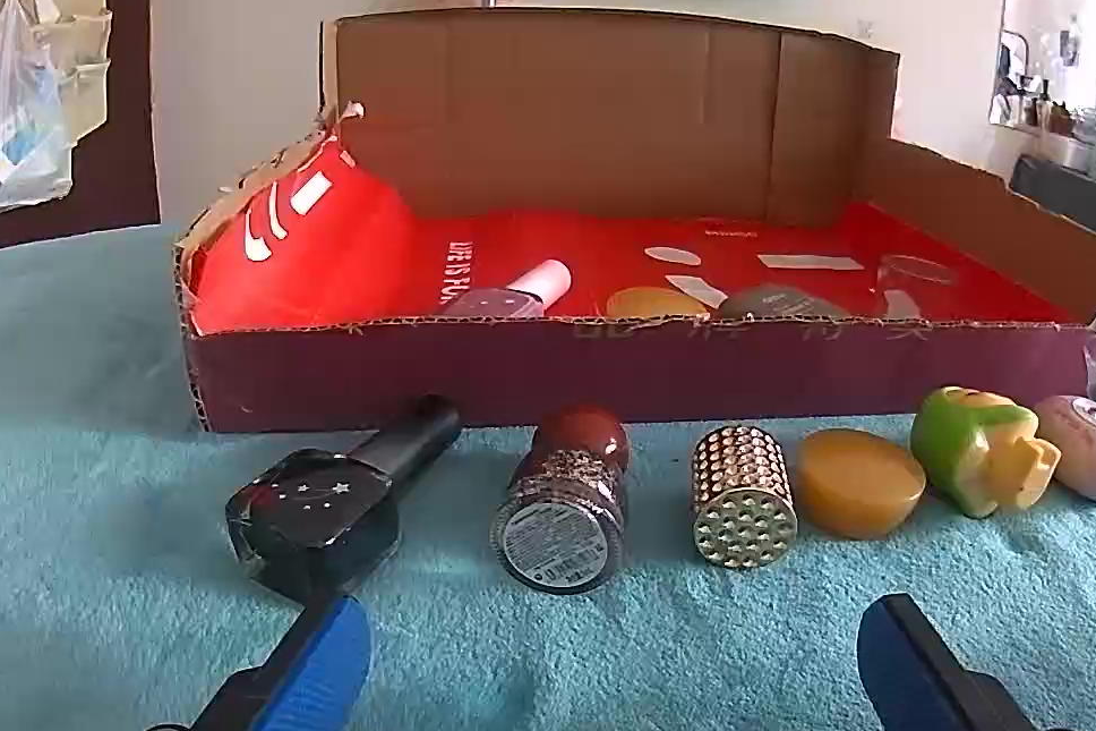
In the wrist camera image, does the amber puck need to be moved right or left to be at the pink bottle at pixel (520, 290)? left
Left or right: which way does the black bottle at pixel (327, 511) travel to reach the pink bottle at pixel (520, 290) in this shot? right
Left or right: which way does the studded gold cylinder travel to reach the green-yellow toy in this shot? right
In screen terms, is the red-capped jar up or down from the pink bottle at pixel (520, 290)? down
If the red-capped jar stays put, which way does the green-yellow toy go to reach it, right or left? left
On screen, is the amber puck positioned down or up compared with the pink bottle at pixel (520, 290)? down
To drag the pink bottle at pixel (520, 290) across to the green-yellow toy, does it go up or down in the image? down
